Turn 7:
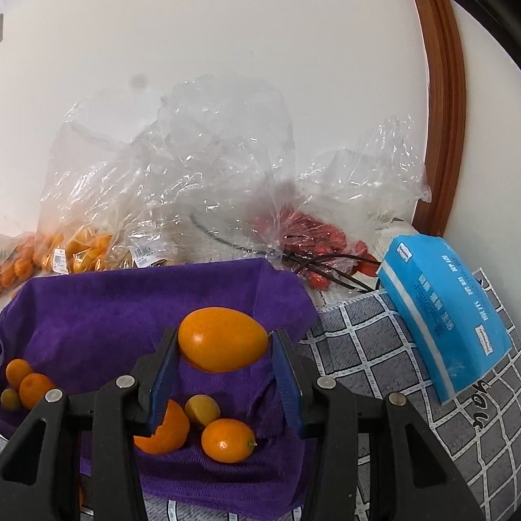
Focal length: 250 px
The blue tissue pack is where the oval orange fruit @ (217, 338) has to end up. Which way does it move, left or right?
right
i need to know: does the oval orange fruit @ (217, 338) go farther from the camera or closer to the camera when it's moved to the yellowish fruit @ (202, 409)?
farther
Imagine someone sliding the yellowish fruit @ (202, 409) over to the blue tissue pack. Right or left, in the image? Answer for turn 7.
right
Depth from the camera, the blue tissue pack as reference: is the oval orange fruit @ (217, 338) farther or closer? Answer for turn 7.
closer
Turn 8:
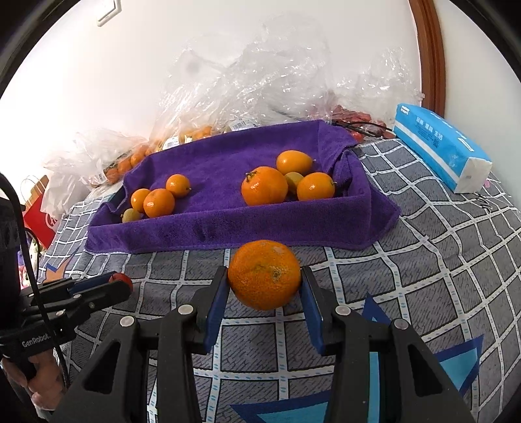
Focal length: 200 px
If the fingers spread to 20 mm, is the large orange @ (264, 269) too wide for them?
yes
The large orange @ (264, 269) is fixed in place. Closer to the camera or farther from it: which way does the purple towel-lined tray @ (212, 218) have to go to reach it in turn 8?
closer
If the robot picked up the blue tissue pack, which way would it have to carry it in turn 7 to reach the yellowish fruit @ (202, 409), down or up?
down
